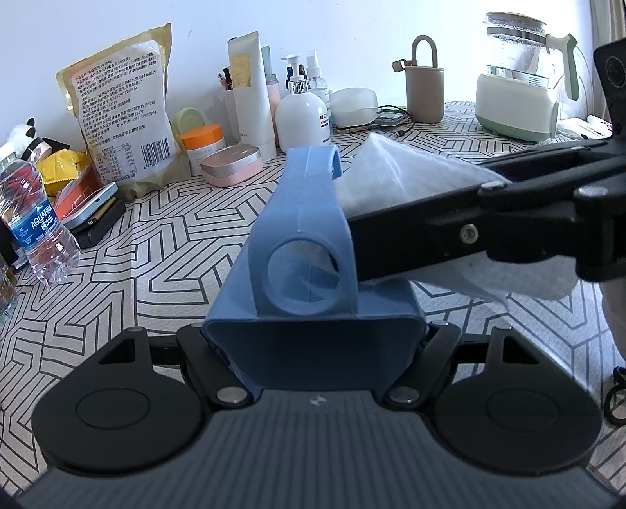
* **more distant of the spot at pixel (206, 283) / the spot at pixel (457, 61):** The spot at pixel (457, 61).
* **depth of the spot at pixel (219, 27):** 372 mm.
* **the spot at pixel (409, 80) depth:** 454 mm.
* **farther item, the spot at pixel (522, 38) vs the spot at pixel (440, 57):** The spot at pixel (440, 57).
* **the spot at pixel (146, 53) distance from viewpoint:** 262 mm.
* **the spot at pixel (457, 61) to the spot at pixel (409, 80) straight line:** 292 mm.
